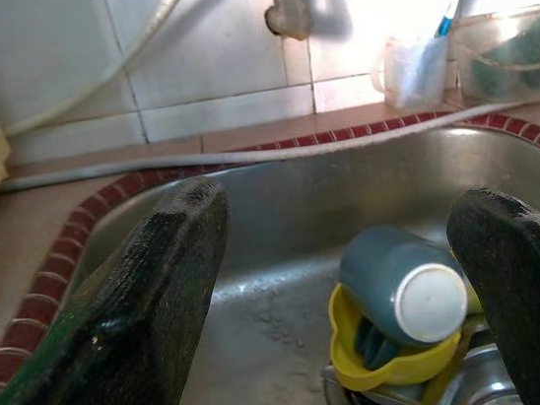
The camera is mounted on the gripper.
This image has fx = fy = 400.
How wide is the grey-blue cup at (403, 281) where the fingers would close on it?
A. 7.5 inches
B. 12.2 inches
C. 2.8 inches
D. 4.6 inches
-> C
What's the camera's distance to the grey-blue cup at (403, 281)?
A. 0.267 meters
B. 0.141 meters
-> A
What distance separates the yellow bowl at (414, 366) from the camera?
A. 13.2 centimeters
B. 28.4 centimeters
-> B
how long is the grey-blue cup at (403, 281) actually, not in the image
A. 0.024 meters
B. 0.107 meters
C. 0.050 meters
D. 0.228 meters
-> B
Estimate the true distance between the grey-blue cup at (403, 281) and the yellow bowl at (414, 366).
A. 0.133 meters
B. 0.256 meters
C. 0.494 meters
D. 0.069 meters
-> D
